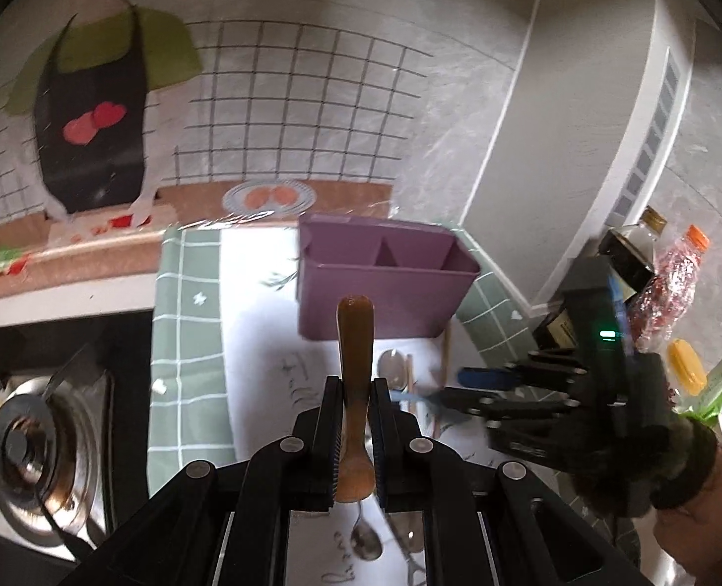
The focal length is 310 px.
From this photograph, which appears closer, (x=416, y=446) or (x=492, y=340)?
(x=416, y=446)

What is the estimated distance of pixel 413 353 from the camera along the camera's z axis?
341mm

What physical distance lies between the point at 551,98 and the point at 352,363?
42.0cm

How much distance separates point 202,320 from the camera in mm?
295

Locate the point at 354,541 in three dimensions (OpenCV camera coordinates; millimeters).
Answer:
(-4, 194, 181)

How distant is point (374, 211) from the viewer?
1.360ft

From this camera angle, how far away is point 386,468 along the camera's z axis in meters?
0.069

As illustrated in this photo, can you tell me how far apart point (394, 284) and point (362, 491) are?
19.0 centimetres

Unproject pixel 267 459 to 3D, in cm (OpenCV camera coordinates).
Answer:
(-2.3, 4.1, 6.5)

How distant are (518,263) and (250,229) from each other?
1.191 ft

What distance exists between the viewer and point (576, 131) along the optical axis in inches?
10.36

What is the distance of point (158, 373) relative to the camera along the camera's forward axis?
0.792 ft

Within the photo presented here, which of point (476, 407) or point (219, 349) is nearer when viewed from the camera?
point (476, 407)

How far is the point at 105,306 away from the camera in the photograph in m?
0.283

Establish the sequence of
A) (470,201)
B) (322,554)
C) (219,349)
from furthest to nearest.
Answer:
(470,201) > (219,349) > (322,554)

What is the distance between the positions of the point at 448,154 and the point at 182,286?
0.387m

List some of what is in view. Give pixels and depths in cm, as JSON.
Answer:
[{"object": "purple organizer", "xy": [383, 287], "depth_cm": 28.7}, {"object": "wooden spoon", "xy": [356, 381], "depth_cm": 10.5}]

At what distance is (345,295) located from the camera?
28.5cm
